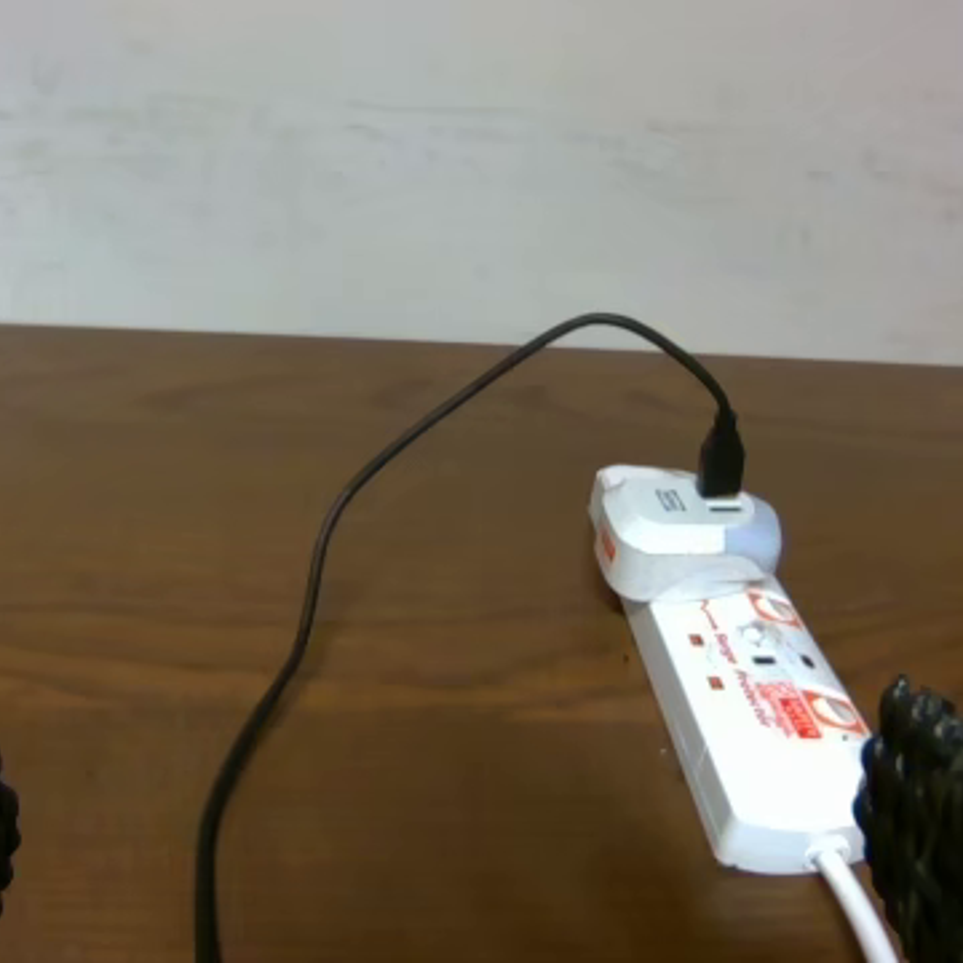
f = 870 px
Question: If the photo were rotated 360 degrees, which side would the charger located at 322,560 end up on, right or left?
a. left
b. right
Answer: a. left

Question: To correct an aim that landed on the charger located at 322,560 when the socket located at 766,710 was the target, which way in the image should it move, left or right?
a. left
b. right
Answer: b. right

